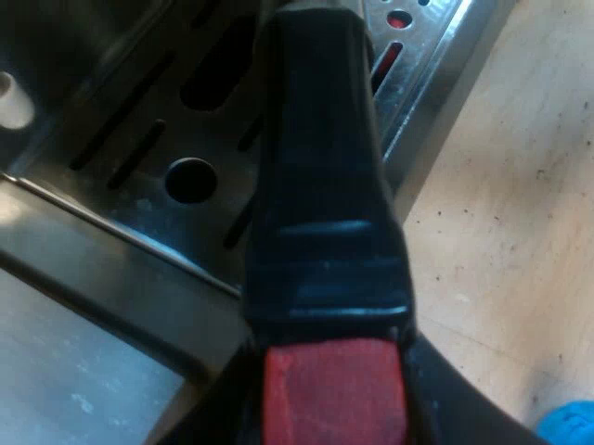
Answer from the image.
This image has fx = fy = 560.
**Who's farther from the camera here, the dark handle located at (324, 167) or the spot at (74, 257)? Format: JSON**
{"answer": "spot at (74, 257)"}

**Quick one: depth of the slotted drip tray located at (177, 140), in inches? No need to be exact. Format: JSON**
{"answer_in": 8}

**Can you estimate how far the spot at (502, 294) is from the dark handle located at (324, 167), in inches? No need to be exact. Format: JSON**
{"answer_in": 7}

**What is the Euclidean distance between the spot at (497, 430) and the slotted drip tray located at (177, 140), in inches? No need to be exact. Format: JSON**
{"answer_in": 7}

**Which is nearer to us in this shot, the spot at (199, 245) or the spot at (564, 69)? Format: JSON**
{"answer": "spot at (199, 245)"}

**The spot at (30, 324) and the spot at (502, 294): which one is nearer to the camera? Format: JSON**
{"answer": "spot at (30, 324)"}

